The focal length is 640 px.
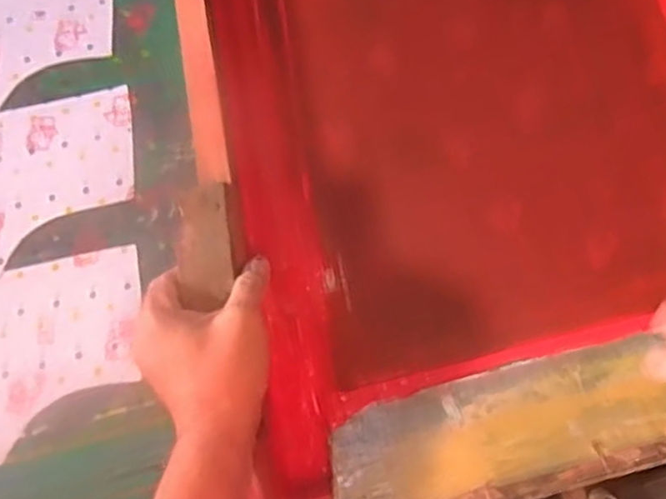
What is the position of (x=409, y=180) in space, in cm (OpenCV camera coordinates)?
(6.9, -6.2, 56.3)

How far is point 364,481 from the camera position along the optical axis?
503 millimetres

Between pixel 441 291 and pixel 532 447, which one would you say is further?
pixel 441 291

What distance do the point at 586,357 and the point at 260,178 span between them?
31.9cm

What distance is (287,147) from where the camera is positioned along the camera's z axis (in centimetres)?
59.5

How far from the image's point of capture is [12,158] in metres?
0.660

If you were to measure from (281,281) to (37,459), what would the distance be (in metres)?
0.227

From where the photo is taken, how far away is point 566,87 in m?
0.551

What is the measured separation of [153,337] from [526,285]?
0.290 m

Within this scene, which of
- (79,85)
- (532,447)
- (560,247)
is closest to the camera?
(532,447)

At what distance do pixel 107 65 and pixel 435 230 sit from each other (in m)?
0.358

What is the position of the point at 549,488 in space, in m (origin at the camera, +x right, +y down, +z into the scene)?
(0.155, 0.166, 0.460)

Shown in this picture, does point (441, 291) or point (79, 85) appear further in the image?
point (79, 85)

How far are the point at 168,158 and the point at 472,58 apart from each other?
0.295 meters

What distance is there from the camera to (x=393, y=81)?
57.8 cm

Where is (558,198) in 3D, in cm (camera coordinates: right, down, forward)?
(20.0, -4.4, 54.0)

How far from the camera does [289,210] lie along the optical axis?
0.588 metres

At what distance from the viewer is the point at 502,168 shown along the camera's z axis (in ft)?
1.804

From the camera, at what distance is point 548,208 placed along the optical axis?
54.3 cm

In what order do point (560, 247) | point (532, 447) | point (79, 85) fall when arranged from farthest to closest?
point (79, 85) > point (560, 247) > point (532, 447)

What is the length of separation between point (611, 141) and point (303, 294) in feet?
0.996

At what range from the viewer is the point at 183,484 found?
1.480ft
